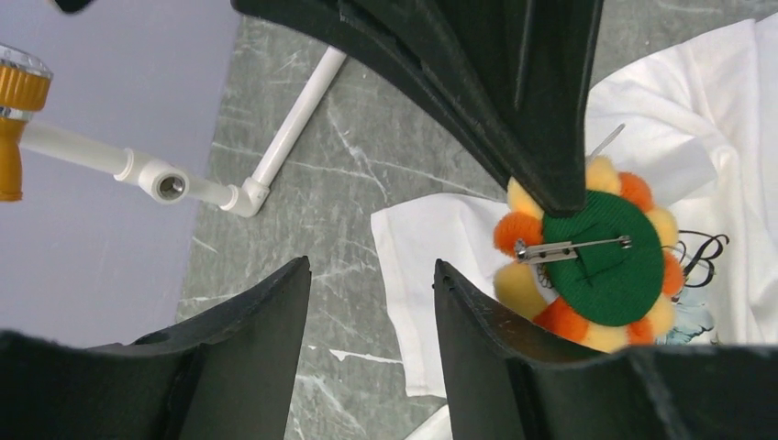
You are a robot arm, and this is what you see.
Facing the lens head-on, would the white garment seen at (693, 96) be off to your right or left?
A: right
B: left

B

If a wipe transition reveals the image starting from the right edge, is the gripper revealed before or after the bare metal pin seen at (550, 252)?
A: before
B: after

B

